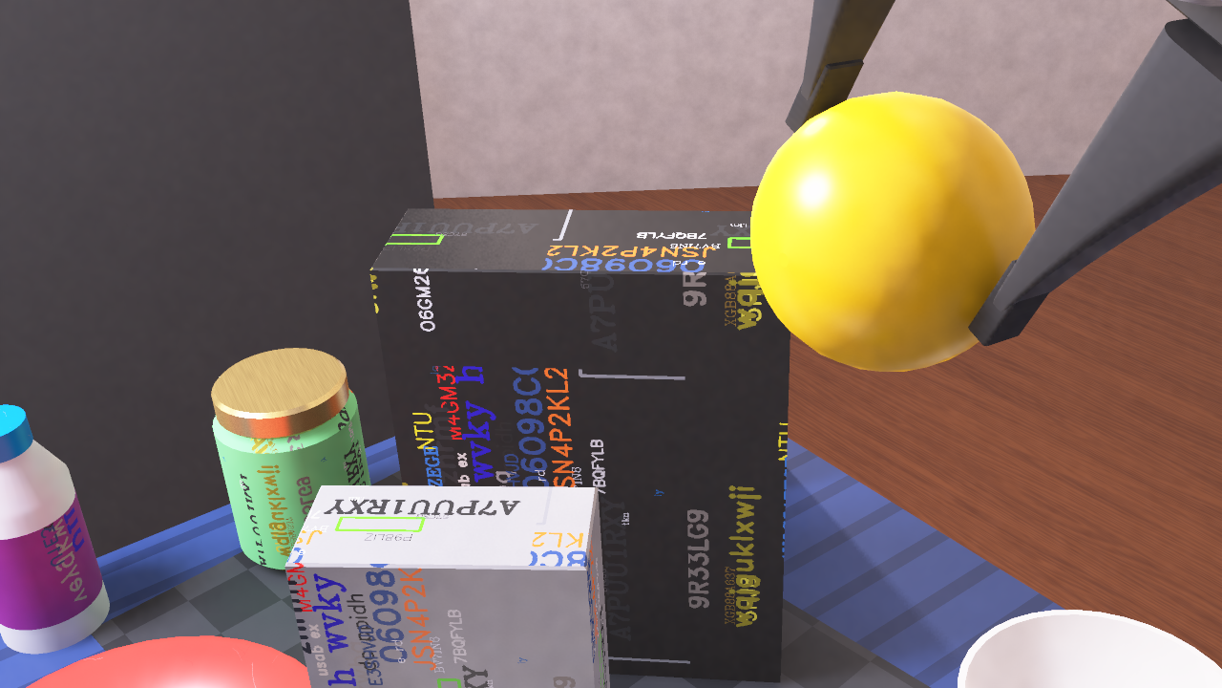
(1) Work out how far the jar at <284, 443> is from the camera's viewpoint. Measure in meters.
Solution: The jar at <284, 443> sits about 0.617 m away.
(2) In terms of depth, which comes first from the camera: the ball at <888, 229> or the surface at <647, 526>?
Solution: The ball at <888, 229> is closest.
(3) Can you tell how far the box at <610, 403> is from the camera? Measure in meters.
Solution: Roughly 0.511 m.
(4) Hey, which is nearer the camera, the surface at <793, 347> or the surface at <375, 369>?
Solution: The surface at <375, 369> is closest.
